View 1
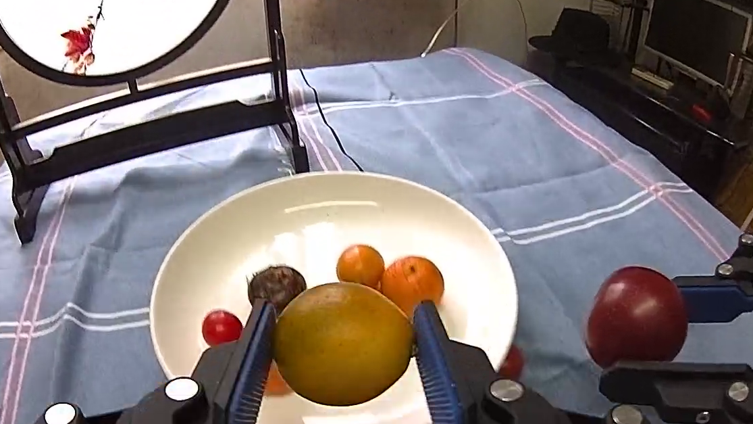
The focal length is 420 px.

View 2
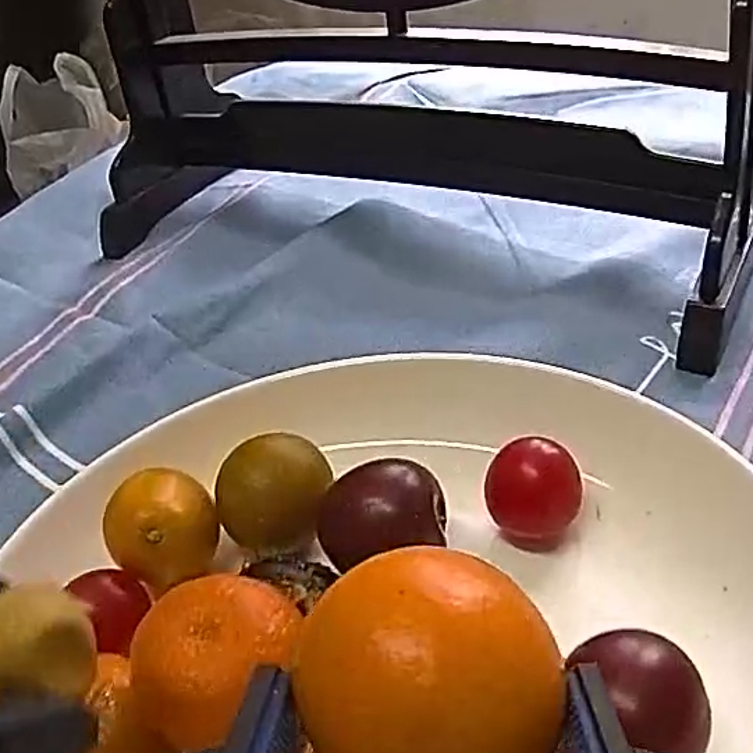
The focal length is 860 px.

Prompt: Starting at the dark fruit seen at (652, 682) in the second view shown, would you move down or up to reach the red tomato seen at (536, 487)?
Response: up

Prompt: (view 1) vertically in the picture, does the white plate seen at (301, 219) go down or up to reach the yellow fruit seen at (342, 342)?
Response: down

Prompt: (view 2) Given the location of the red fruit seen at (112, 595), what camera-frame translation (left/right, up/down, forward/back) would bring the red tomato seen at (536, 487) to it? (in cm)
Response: 12.4 left, 3.1 down, 1.2 back

